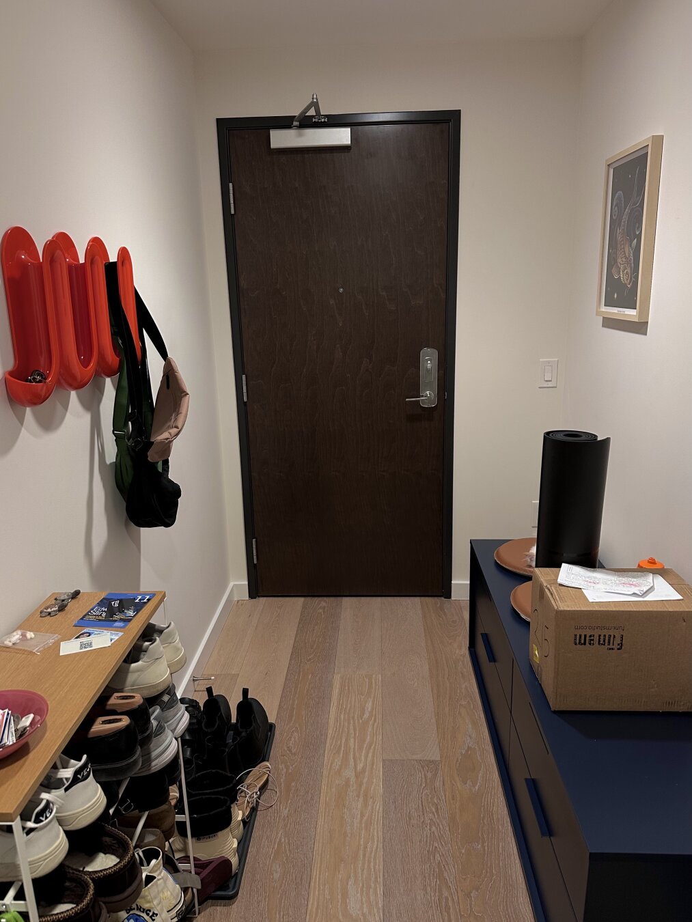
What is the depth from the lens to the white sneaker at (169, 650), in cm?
157.8
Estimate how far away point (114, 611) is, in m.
1.44
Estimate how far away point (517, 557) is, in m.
2.47
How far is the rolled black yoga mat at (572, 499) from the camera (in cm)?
197.9
